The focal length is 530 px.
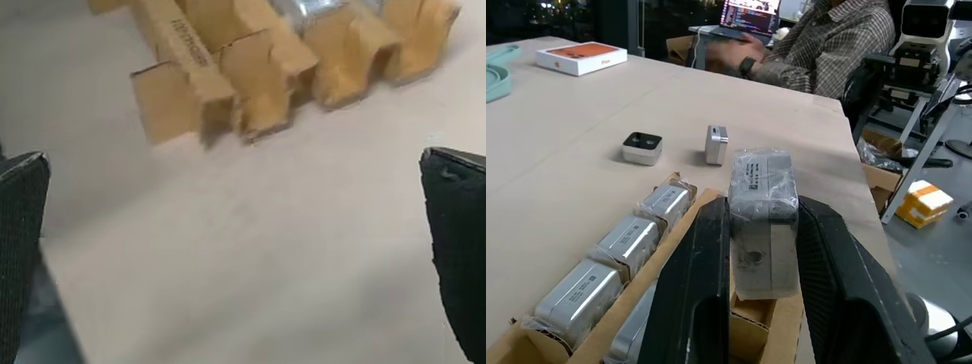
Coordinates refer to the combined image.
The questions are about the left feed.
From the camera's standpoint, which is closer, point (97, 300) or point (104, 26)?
point (97, 300)

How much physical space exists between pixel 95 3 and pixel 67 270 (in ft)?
0.632

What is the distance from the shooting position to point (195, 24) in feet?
0.919

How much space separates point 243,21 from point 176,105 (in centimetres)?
6.4

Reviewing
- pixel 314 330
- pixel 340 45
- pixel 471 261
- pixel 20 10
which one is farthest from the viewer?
pixel 20 10

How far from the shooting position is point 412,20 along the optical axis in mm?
272

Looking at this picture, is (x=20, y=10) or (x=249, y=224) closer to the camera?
(x=249, y=224)

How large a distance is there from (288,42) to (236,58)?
0.029 metres

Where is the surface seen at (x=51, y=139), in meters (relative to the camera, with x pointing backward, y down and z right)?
(-0.273, -0.023, -0.103)

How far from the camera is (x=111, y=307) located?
0.710 feet

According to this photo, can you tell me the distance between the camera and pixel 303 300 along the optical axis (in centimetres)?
21.3

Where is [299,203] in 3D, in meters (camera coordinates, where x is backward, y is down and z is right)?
(-0.243, 0.009, 0.025)

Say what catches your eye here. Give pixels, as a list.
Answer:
- tray (217, 44)

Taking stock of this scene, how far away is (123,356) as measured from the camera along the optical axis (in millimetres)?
205

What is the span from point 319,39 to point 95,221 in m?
0.140

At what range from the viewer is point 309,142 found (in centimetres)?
26.6

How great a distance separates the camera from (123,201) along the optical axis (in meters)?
0.247

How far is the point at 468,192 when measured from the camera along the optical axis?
8.9 cm
